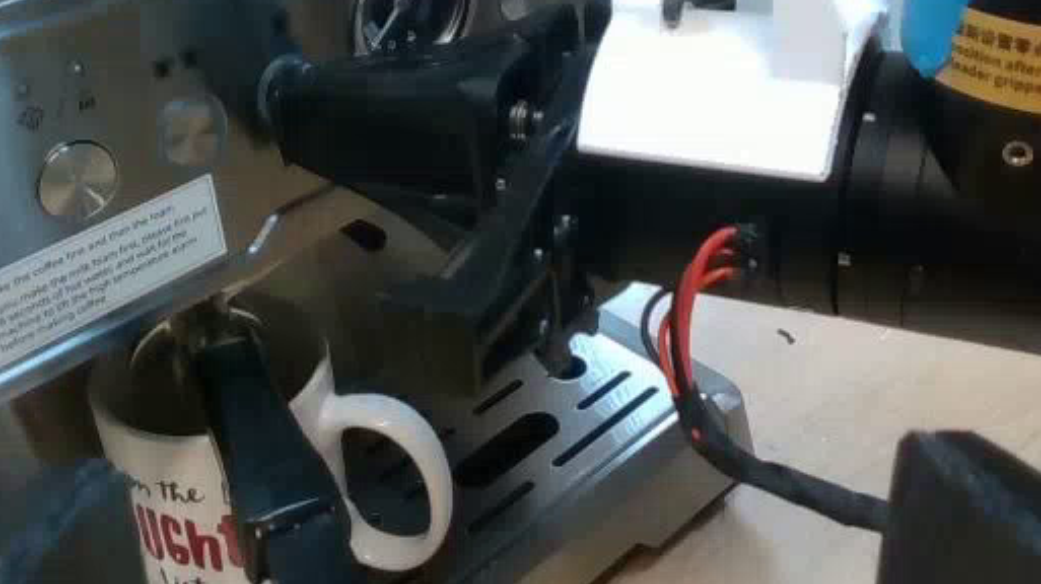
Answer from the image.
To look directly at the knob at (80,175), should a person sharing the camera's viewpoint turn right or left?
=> left
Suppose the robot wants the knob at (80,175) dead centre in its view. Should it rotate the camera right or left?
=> left
